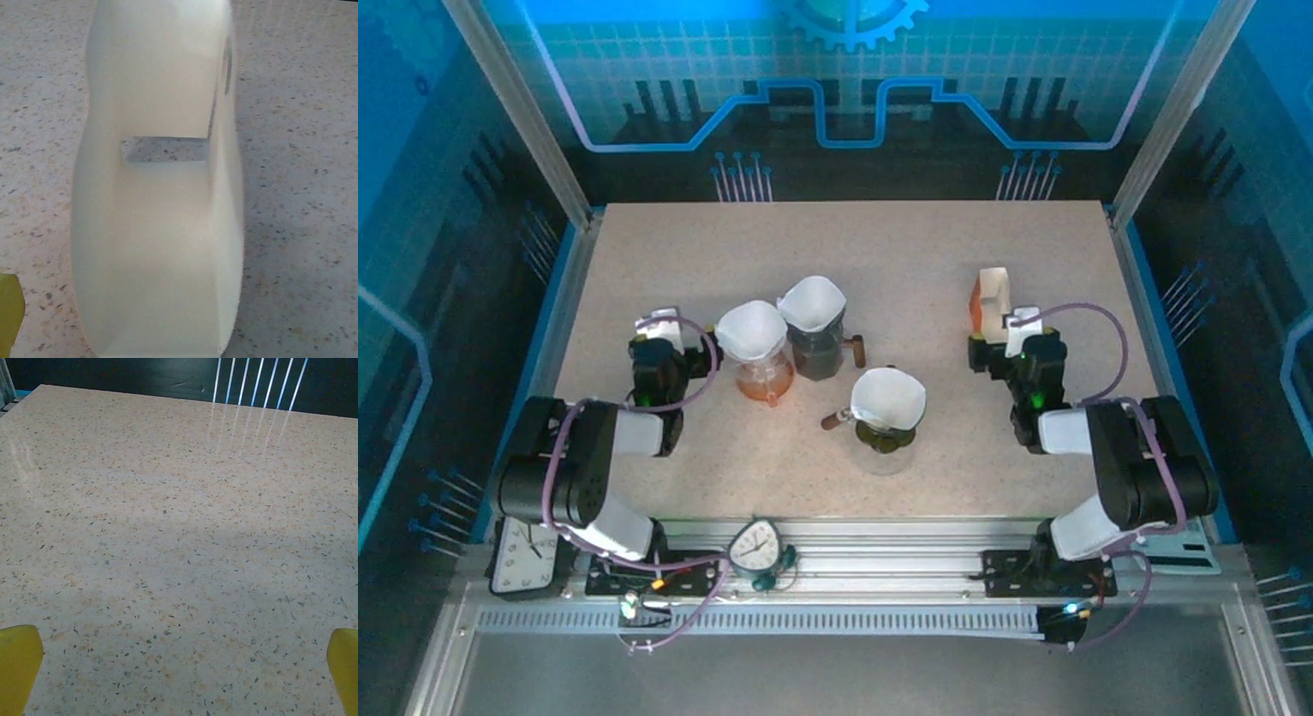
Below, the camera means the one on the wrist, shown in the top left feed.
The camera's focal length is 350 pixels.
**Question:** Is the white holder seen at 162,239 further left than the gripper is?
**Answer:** Yes

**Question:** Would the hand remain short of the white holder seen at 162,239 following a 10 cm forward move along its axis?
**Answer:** No

